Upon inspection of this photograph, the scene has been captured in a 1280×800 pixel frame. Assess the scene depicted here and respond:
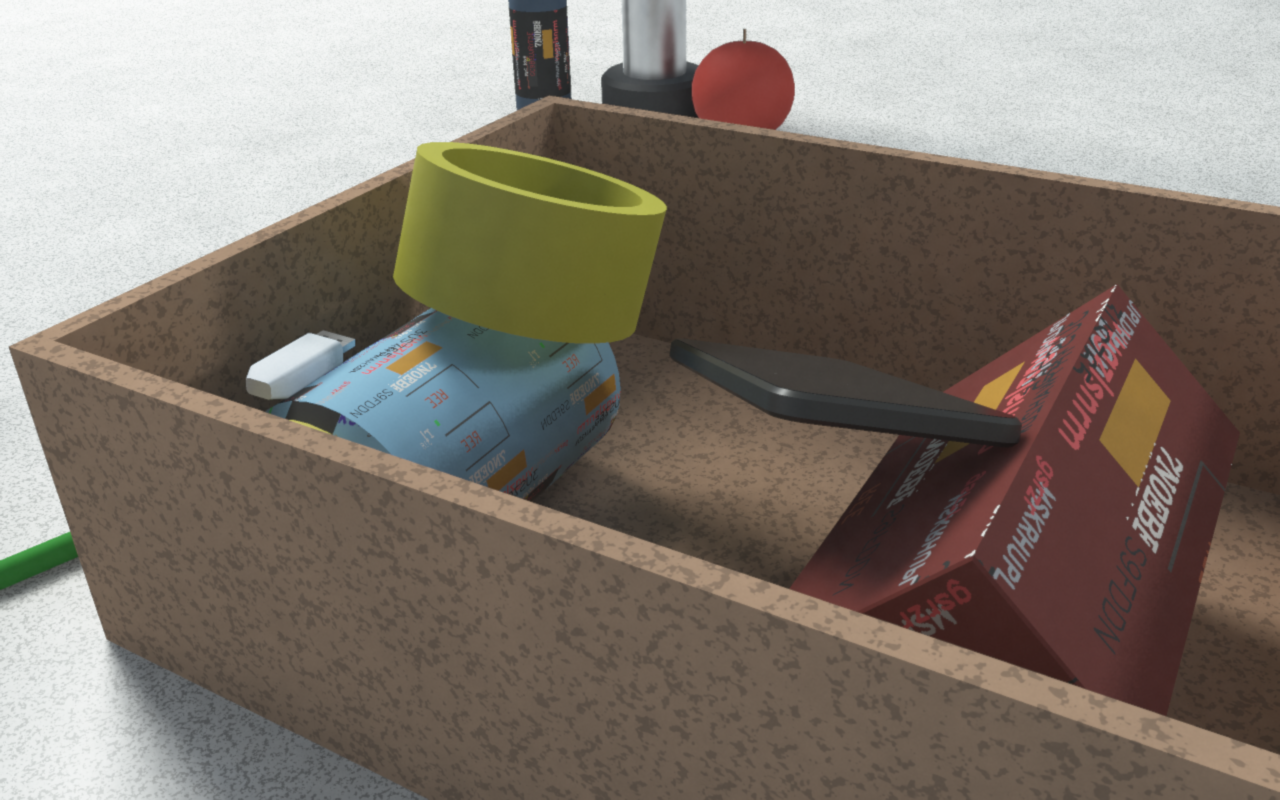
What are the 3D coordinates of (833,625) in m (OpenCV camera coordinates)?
(0.041, 0.047, 0.246)

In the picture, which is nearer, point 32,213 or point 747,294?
point 747,294

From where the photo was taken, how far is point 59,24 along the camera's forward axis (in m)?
1.28

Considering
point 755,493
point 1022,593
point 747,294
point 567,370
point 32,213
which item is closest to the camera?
point 1022,593

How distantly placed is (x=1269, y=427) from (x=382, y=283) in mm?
367

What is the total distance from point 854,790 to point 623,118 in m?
0.37

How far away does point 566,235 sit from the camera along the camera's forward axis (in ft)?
1.30

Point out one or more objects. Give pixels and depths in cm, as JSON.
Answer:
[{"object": "phone", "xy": [843, 394], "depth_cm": 31.6}]

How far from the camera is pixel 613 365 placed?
0.47 meters

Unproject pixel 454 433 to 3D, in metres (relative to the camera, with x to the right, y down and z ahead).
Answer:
(-0.064, 0.011, 0.402)

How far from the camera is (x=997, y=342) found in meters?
0.51

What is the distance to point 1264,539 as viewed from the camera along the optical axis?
1.494ft

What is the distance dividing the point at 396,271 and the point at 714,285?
191 millimetres

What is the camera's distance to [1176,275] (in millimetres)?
461

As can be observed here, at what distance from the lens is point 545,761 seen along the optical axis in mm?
318

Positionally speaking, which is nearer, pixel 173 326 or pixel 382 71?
pixel 173 326

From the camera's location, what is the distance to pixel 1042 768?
9.10 inches

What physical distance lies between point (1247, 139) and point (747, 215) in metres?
0.53
